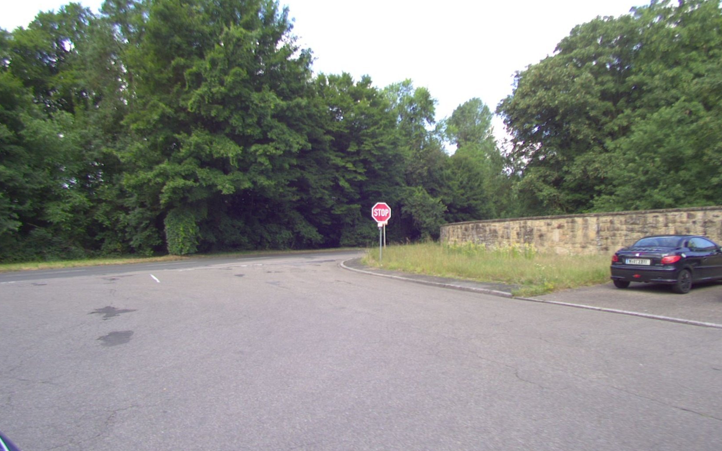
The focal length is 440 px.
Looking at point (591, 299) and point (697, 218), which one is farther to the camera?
point (697, 218)

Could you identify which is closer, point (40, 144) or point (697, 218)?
point (697, 218)

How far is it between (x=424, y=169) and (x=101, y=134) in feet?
122

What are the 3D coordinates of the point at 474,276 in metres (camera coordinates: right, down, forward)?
(3.70, 1.63, 14.45)

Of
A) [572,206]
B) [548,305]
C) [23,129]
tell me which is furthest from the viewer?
[572,206]

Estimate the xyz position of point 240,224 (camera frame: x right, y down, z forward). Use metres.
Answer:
(-8.66, -0.07, 31.49)

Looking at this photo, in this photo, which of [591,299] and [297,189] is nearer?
[591,299]

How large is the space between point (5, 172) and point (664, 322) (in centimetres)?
3004

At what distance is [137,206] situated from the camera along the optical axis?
97.3 ft

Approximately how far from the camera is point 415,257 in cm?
1977

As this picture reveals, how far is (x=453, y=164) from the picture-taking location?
7485cm

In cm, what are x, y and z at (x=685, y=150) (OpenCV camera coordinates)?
(1820, -409, 2499)

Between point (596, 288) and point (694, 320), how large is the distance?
4.24 m

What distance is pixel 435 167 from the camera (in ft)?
198

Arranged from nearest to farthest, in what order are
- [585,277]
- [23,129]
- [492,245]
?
[585,277], [492,245], [23,129]

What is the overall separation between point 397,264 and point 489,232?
8873 millimetres

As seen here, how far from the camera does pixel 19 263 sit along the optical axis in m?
25.7

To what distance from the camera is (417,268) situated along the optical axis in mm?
17063

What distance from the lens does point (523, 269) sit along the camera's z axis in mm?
13276

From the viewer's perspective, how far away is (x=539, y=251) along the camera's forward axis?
2216 cm

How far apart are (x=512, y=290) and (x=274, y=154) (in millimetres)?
20589

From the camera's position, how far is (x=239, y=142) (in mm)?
29761

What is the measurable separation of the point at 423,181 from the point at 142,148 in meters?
38.7
